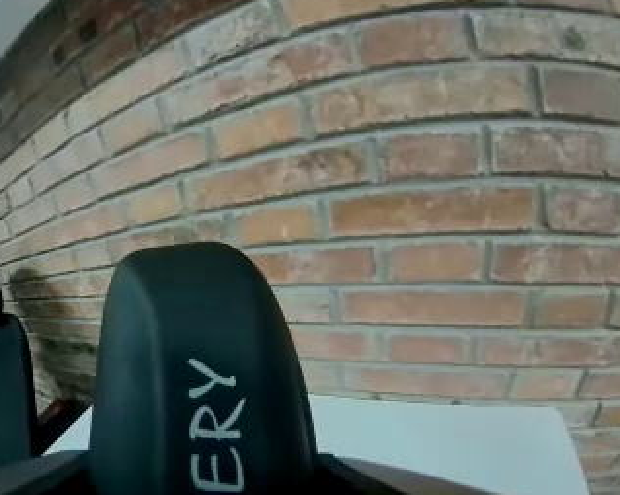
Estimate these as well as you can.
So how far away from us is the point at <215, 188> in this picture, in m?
about 0.382 m
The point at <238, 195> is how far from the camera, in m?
about 0.380 m
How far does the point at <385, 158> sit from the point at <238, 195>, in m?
about 0.179 m
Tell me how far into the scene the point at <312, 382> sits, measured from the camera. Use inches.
about 17.6 in
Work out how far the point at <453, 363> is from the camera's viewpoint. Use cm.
about 39.3 cm
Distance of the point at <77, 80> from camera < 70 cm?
yes
